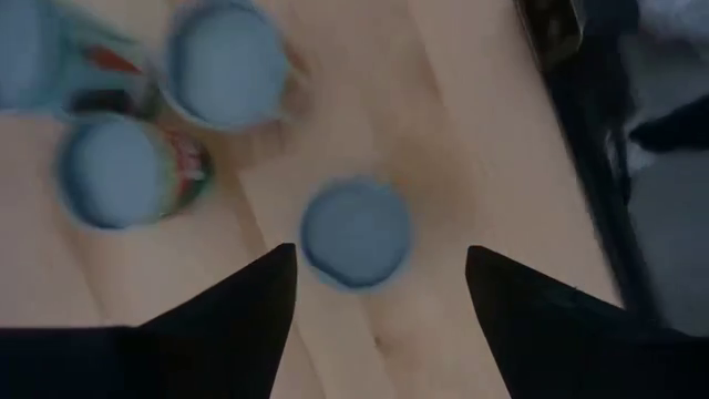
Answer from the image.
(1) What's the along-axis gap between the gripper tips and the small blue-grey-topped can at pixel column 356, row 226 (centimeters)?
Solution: It's 9.1 cm.
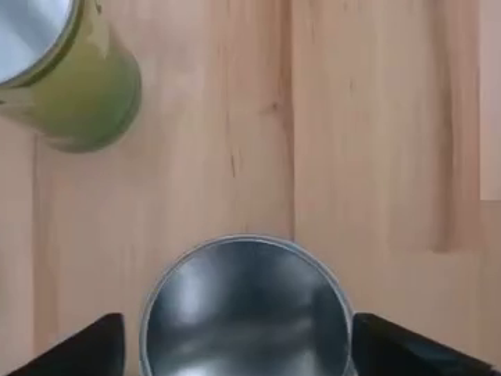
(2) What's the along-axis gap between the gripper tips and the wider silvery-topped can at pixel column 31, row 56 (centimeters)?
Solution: It's 5.9 cm.
